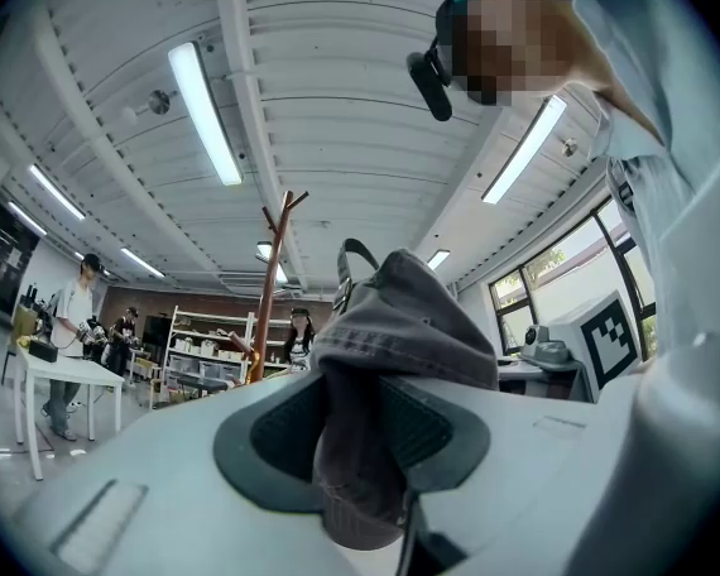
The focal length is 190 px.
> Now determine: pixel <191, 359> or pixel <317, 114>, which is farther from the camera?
Checking pixel <191, 359> against pixel <317, 114>, the farther from the camera turns out to be pixel <191, 359>.
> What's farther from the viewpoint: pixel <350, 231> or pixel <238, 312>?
In this photo, of pixel <350, 231> and pixel <238, 312>, the more distant one is pixel <238, 312>.
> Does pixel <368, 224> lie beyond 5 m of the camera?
no
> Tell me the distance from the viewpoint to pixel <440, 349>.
In camera coordinates, pixel <440, 349> has a depth of 0.09 m.
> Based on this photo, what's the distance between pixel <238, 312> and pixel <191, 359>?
A string stretched from pixel <238, 312> to pixel <191, 359> would measure 1.50 m.
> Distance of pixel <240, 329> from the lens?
Looking through the camera, pixel <240, 329> is about 3.83 m away.
